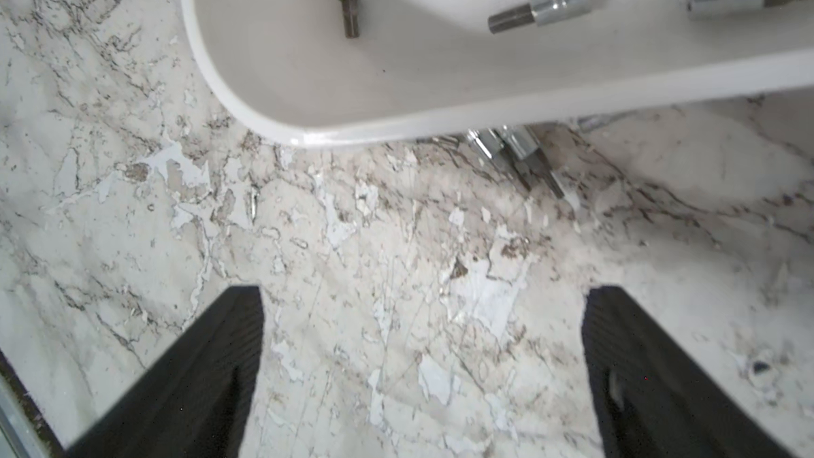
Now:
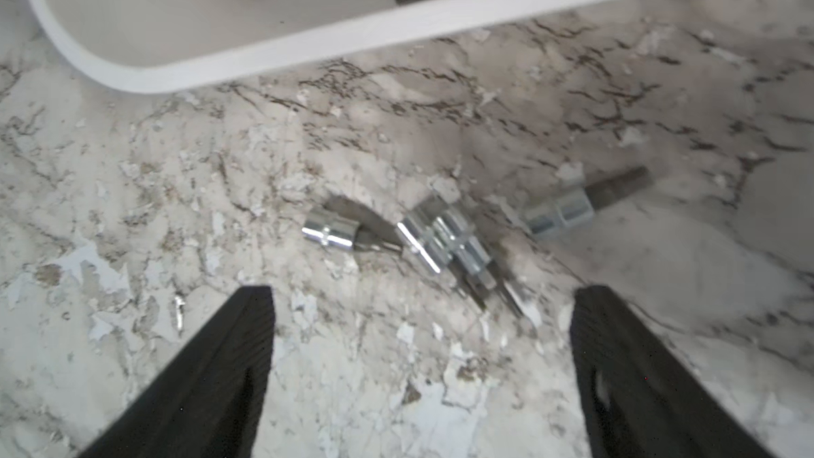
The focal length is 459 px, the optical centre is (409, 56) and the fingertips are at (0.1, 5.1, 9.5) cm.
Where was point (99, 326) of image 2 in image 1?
[180, 216]
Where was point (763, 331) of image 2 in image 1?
[778, 210]
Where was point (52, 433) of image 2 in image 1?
[133, 308]
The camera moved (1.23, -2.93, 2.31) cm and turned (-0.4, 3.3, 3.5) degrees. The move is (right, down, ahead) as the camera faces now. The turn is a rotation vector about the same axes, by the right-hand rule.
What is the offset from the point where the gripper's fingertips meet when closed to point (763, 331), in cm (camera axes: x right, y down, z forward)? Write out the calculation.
In image 1: (778, 210)
Lens distortion: small
With the camera's turn undone = (778, 210) rotated by (0.4, -3.3, -3.5) degrees = (744, 179)
Parallax in y = 179 - 331 = -152 px
Pixels from centre = 179 - 56 = 123 px
Depth = (focal length × move down - pixels from centre × move ahead) / parallax = (459 × (-2.93) - 123 × 2.31) / (-152) = (-1344.87 - 284.13) / (-152) = -1629 / (-152) = 10.7 cm
Right of the camera ≈ 8.3 cm
Down from the camera ≈ 6.0 cm
Offset = (right, down, depth) - fingertips = (8.3, 6.0, 10.7) - (0.1, 5.1, 9.5) = (8.2, 0.9, 1.2) cm
Would the fingertips close on that exact spot? no
